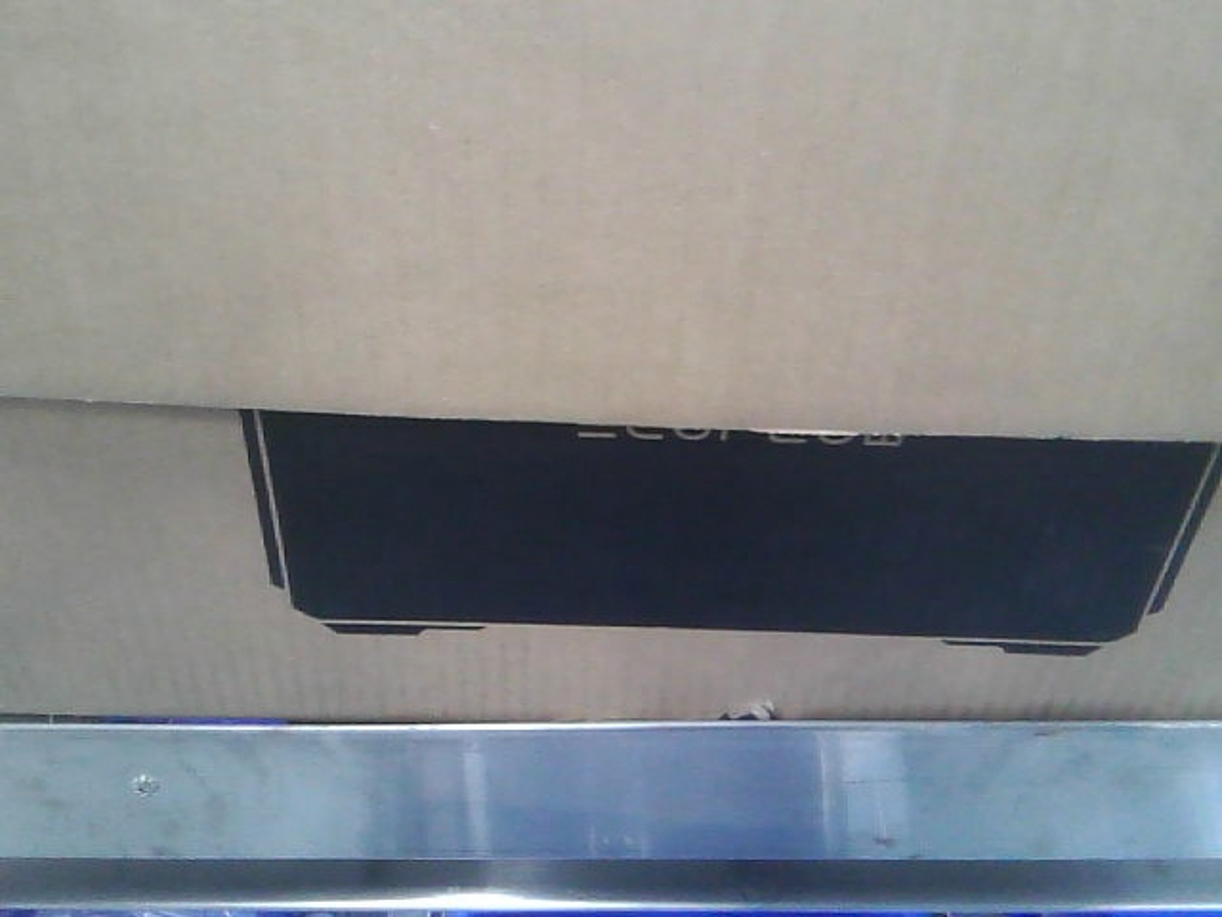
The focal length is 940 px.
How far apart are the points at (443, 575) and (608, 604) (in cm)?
4.8
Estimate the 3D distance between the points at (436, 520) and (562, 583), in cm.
4.0
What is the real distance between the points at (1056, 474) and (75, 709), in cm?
29.8
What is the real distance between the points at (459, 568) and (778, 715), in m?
0.11
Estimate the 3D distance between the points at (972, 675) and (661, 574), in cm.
10.3
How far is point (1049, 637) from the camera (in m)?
0.28
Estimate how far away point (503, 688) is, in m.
0.29
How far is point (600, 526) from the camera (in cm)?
25.6
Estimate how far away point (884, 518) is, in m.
0.26
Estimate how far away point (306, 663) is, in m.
0.28
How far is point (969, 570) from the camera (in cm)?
26.4
